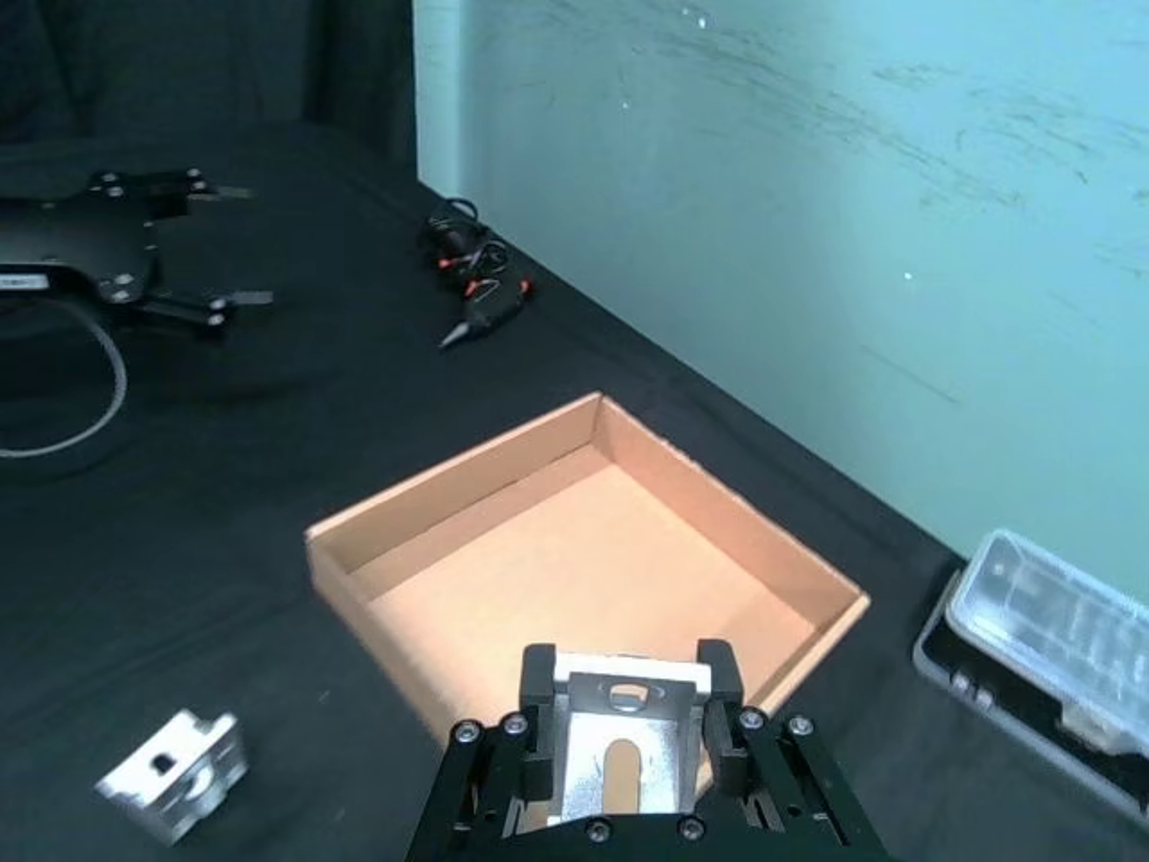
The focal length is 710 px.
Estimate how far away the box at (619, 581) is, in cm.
37.5
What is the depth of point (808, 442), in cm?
83.5
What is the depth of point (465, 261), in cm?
56.1
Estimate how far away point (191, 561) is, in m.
0.354
